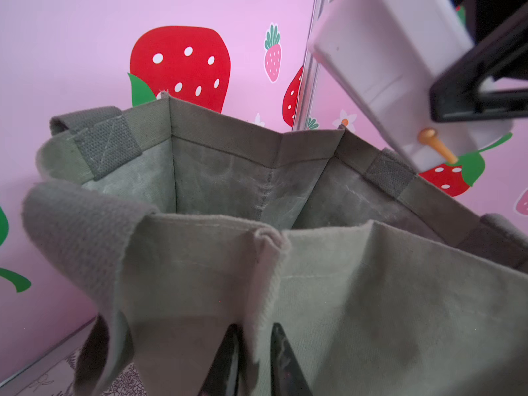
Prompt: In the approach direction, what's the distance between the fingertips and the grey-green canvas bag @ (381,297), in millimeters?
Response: 14

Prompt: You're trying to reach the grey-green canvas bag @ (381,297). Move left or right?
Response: right

